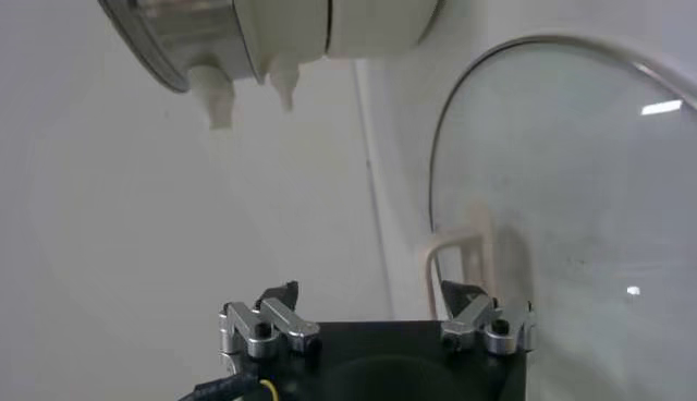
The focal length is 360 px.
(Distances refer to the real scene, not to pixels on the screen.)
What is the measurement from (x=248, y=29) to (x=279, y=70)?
42 millimetres

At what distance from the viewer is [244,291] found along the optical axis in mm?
631

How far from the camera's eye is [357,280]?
0.658 m

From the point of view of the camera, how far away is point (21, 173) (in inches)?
21.90

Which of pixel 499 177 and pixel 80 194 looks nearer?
pixel 499 177

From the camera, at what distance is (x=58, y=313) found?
23.24 inches

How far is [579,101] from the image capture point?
0.543ft

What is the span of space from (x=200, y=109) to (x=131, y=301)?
487 millimetres

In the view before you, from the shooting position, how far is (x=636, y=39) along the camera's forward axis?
137mm

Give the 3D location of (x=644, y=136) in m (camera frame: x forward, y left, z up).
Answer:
(0.139, -0.115, 0.026)

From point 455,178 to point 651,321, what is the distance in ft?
0.572

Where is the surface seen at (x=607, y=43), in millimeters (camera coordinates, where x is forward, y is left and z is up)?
(148, -107, 67)

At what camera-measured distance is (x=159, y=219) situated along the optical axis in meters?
0.596

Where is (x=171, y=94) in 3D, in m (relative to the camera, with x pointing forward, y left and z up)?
(0.576, 0.293, 0.177)

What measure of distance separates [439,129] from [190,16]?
0.686ft

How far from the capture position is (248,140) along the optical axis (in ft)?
1.974

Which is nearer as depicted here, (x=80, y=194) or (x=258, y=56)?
(x=258, y=56)

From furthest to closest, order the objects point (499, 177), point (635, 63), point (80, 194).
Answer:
point (80, 194) → point (499, 177) → point (635, 63)

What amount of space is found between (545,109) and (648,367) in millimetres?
129

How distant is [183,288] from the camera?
61.5 cm

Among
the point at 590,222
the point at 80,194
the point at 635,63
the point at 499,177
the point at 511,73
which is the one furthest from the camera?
the point at 80,194

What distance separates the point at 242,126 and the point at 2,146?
0.361 meters
